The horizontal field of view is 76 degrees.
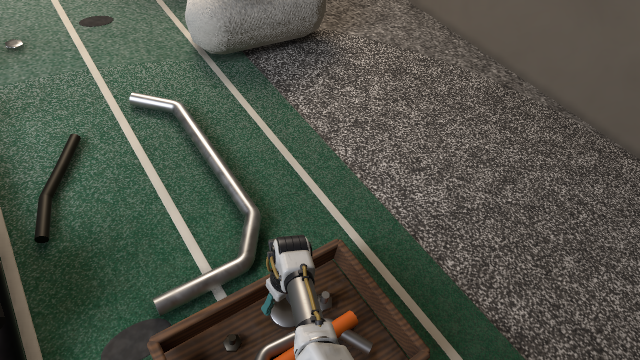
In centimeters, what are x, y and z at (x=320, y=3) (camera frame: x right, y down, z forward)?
(0.2, -85.5, 197.6)

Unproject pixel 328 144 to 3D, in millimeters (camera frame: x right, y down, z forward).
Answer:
(34, -142, 1637)

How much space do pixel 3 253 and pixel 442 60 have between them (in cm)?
206.4

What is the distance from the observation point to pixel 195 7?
1.719 meters

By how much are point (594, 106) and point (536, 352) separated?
134.7 centimetres

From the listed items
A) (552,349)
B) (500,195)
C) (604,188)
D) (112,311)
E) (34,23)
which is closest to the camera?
(112,311)

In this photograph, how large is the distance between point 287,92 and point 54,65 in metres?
0.964

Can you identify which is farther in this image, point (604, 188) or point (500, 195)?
point (604, 188)

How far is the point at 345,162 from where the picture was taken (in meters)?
1.584

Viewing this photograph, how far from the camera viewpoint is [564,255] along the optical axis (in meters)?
1.442

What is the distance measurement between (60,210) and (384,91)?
139.6 centimetres

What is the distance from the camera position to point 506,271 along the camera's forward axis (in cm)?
135.9

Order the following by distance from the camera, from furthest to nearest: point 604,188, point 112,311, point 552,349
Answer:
point 604,188 → point 552,349 → point 112,311

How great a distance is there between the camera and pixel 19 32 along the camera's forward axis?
179.3 cm

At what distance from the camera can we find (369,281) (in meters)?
1.108

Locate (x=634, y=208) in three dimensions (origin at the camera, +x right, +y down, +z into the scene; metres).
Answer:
(1.279, 0.116, 1.658)

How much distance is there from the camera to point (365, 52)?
214.5 centimetres

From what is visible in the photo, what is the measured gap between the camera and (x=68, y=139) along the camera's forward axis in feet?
4.563

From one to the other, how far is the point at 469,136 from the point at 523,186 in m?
0.315

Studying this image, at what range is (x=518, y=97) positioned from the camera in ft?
6.820

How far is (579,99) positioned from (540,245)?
97.1 centimetres

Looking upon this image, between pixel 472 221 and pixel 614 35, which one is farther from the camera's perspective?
pixel 614 35
